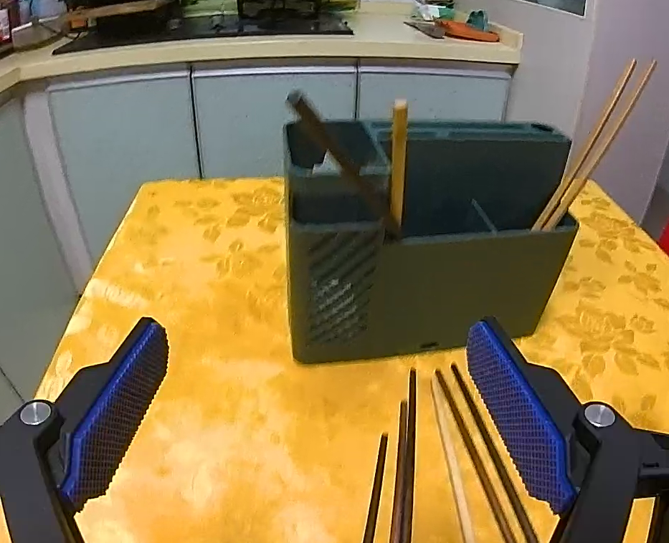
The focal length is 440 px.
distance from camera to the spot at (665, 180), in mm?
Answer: 1823 millimetres
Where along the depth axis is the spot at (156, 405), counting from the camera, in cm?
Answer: 29.1 centimetres
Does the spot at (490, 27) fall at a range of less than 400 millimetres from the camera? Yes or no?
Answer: no
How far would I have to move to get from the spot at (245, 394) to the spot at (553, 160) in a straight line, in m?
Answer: 0.283 metres
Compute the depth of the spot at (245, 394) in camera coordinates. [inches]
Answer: 12.1 inches
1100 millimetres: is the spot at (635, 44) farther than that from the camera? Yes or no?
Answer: no
